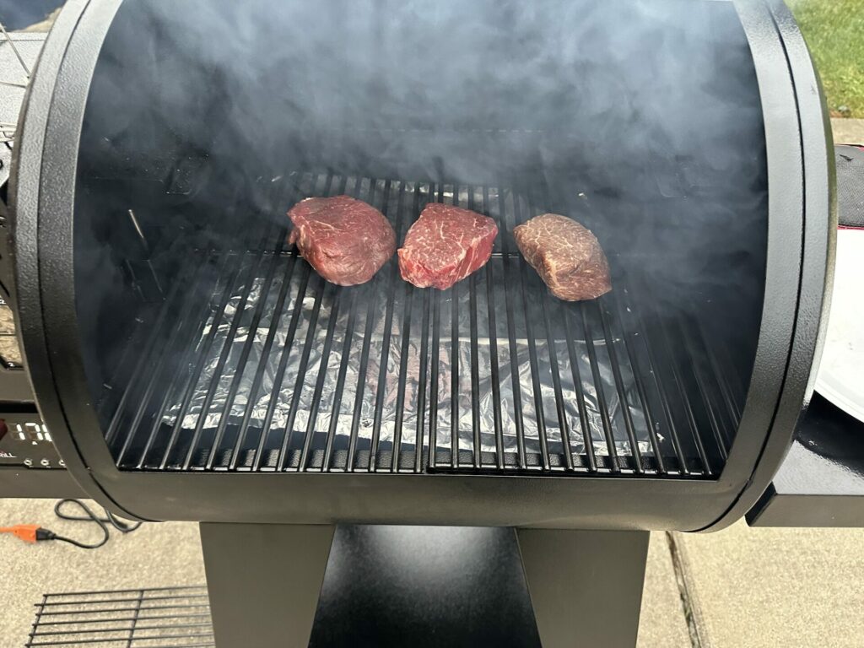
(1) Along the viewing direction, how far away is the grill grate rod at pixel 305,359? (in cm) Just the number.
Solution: 68.0
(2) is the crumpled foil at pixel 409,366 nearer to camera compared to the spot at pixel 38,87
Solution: No.
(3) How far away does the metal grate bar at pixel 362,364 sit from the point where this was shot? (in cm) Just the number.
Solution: 68.3
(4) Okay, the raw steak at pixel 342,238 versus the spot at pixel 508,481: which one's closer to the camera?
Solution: spot at pixel 508,481
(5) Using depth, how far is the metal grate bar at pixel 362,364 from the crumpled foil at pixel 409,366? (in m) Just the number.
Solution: 0.052
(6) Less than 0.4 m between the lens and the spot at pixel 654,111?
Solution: No.
